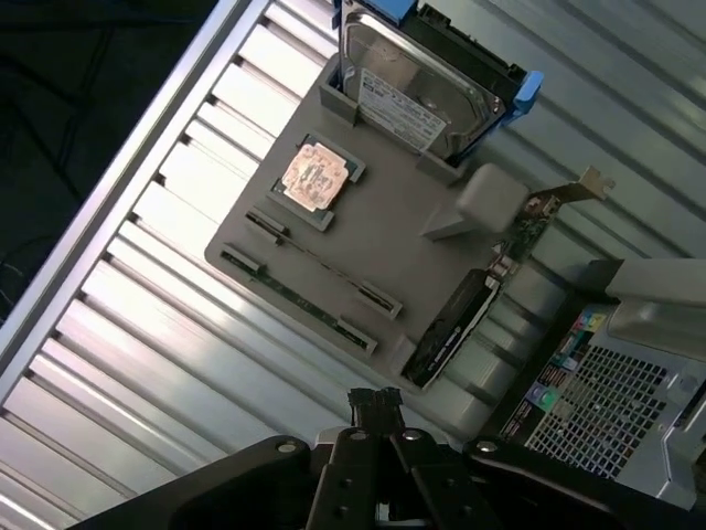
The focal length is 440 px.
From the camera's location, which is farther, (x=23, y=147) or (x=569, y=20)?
(x=23, y=147)

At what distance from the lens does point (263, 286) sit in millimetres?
359

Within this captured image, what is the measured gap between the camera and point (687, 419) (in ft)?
0.72

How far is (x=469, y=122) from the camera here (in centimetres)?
24.5

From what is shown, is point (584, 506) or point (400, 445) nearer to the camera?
point (584, 506)

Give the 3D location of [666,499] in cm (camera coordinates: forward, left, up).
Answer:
(20.6, -15.1, -11.0)

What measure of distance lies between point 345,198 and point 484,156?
0.406ft

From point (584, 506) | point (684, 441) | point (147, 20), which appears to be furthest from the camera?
point (147, 20)

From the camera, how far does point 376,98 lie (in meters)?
0.29

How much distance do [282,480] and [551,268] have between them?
338mm

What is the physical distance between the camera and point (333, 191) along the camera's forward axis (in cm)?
34.6

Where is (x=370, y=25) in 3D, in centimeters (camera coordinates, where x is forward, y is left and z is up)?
(21.8, -0.9, 12.3)

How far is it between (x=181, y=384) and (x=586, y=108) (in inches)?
16.61

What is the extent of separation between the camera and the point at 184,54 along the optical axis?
14.30 inches

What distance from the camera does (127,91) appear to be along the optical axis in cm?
114.5

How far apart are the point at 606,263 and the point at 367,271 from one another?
0.19 meters

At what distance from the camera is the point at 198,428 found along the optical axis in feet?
1.21

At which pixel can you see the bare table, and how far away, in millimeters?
[164,366], 368 millimeters
